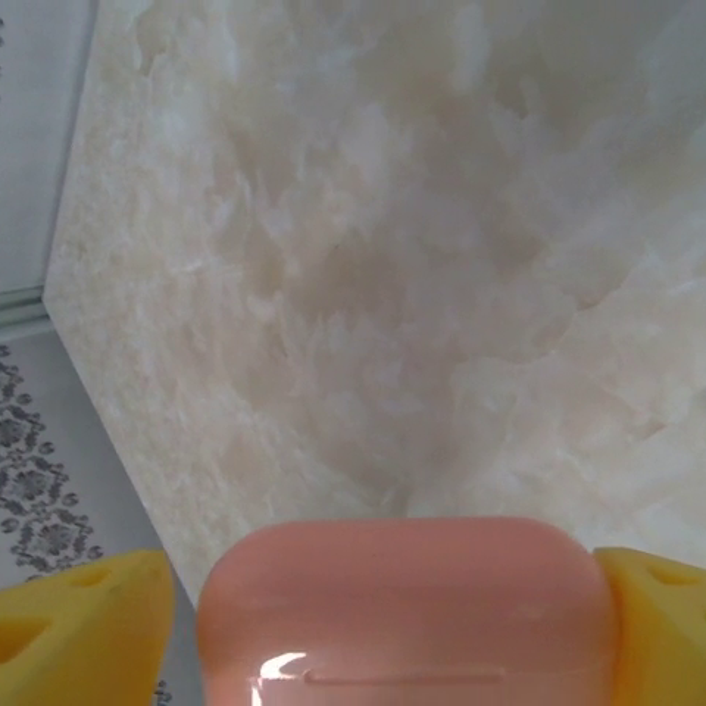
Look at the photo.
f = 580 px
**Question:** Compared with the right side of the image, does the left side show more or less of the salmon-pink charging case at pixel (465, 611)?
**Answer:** less

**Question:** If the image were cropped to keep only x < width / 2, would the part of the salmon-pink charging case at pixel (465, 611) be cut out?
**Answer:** yes

